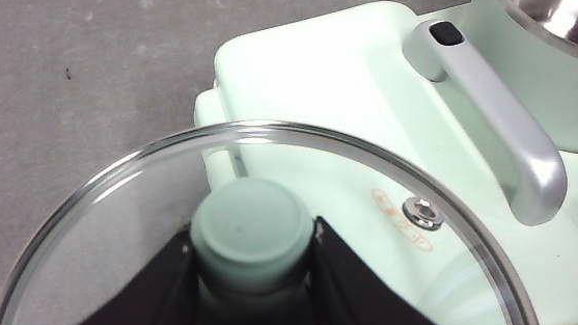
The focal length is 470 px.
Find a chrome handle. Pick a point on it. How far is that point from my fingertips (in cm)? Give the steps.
Where the fingertips would meet: at (253, 218), depth ≈ 13.3 cm
Chrome handle: at (523, 158), depth ≈ 24.9 cm
Forward = object depth - fingertip depth = 24.9 - 13.3 = 11.6 cm
Right of the fingertips ≈ 14.2 cm
Down from the fingertips ≈ -0.8 cm
Straight-line distance = √(forward² + right² + down²) = √(11.6² + 14.2² + (-0.8)²) = 18.4 cm
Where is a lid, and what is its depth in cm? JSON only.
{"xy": [413, 232], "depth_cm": 16.8}
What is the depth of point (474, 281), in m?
0.149
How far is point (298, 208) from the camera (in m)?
0.107
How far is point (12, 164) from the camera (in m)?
0.412
